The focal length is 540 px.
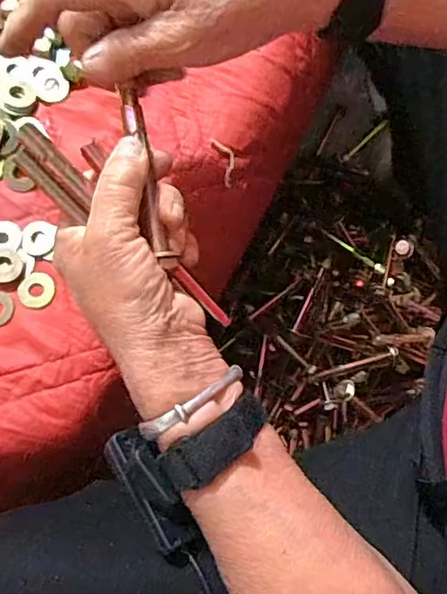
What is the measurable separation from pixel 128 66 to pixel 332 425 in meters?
0.488

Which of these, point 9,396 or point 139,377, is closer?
point 139,377

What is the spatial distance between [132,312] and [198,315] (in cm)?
4.2

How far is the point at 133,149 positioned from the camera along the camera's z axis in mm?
291

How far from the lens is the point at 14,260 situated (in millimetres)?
383

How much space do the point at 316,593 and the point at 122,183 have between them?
0.730ft

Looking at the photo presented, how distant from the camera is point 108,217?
27.3 cm

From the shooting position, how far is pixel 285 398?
2.007ft

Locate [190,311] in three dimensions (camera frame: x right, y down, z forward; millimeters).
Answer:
(-17, 9, 295)

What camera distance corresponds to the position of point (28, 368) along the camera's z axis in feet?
1.198

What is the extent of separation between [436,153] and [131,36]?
1.576 feet

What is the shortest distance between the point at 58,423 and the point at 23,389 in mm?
32

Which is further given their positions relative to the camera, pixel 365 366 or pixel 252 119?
pixel 365 366

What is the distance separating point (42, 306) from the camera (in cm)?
37.7

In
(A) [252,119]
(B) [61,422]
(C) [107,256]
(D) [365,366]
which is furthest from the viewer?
(D) [365,366]

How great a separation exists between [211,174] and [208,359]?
163 mm

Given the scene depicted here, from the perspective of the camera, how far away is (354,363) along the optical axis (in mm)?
588

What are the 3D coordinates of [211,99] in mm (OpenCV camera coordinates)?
(-8, -143, 406)

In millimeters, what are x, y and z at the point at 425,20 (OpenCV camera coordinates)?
(109, -149, 295)

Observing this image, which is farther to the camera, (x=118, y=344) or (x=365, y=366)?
(x=365, y=366)

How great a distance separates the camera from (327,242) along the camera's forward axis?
63.4 centimetres

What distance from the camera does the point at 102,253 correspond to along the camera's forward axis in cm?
27.0

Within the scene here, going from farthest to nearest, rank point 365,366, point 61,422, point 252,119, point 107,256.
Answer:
point 365,366 > point 252,119 > point 61,422 > point 107,256
